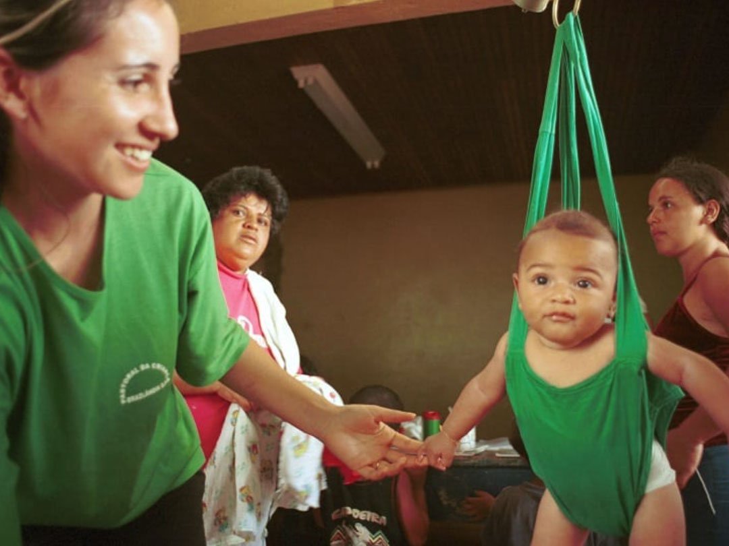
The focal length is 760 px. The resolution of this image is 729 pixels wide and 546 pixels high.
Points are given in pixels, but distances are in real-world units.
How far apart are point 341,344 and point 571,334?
0.40m

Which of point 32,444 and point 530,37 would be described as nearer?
point 32,444

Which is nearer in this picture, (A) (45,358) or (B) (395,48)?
(A) (45,358)

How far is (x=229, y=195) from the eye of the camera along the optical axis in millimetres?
1127

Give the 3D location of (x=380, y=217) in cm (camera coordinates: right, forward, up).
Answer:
(2, 113, 8)

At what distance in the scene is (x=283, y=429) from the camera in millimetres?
1062

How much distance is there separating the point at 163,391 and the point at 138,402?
34 mm

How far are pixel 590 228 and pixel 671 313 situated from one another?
13 cm

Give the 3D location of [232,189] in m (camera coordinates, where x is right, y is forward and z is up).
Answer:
(-0.20, 1.13, 0.12)

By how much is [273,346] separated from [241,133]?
1.12ft

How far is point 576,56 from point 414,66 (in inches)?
10.5

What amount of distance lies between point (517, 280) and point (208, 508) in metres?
0.56

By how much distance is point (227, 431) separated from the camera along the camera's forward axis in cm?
108

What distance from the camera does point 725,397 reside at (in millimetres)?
768

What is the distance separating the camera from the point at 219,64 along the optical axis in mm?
1195

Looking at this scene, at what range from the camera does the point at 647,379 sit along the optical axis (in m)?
0.80

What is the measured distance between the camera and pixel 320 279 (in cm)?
113

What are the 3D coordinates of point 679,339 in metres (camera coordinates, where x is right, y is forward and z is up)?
(0.34, 0.82, -0.07)

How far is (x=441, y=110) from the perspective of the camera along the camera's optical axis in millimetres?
1126

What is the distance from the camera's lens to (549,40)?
3.46 feet

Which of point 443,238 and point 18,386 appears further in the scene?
point 443,238
